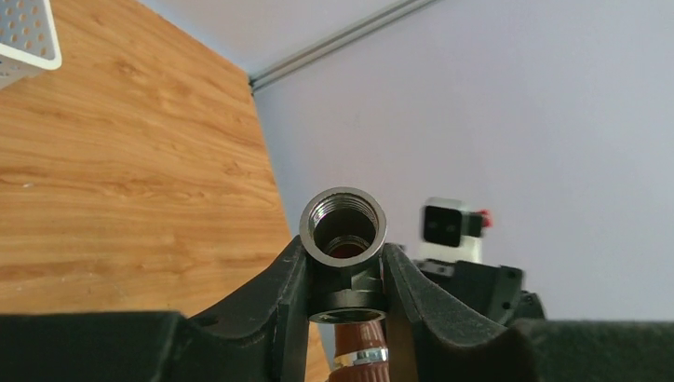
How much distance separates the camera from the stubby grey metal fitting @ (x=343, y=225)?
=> Somewhere near 0.141 meters.
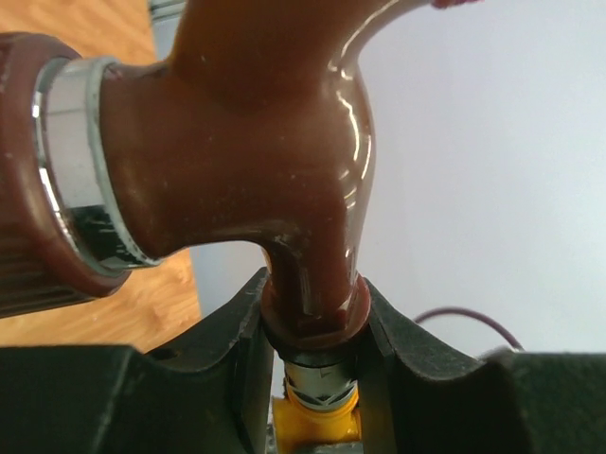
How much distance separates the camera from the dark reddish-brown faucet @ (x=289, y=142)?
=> Somewhere near 0.061 meters.
